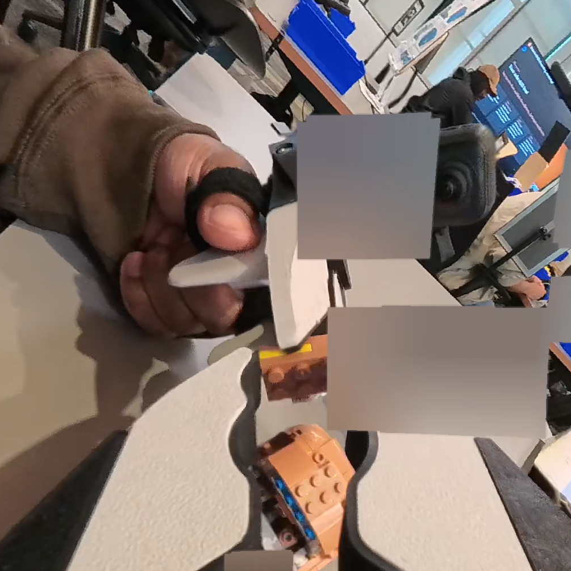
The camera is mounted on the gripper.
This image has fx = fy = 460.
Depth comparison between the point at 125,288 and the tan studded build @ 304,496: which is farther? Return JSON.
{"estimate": "point at 125,288"}
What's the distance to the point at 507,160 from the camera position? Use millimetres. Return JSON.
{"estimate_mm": 4315}
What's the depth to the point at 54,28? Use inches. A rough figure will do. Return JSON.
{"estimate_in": 83}
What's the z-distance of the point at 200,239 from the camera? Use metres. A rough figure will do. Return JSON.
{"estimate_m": 0.19}
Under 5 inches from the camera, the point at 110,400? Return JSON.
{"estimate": false}
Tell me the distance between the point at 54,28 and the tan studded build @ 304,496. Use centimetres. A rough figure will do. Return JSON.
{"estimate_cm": 237}
